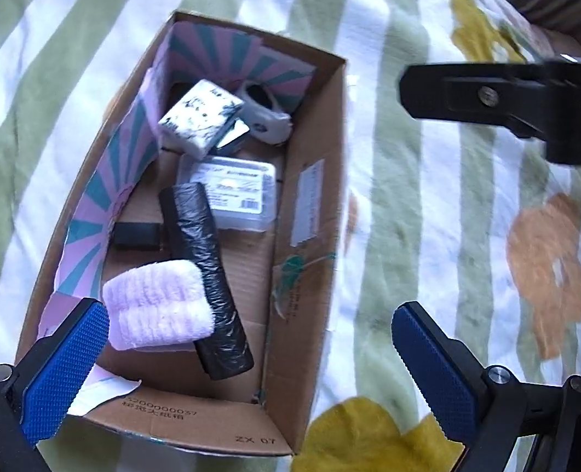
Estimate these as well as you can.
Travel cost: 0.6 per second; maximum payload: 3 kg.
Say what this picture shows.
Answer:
An open cardboard box holding several small items sits on a striped cloth, with gripper parts visible at the edges of the view.
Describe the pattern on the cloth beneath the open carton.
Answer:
Green and white stripes with brownish patches
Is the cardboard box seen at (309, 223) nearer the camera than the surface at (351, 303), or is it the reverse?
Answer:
The cardboard box seen at (309, 223) is closer.
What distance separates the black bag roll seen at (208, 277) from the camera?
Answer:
That's 9.9 inches.
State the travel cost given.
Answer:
The travel cost is 0.6 per second.
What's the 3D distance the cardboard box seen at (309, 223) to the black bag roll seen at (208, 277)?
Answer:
Best guess: 3.5 inches.
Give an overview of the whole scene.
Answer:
An open cardboard box with a pink and blue patterned interior rests on a green and white striped cloth. Inside are a fluffy pale pink item, a long black roll, a clear plastic container and a few other small things. Black gripper parts with blue pads reach in from the lower corners, and another black part extends from the upper right.
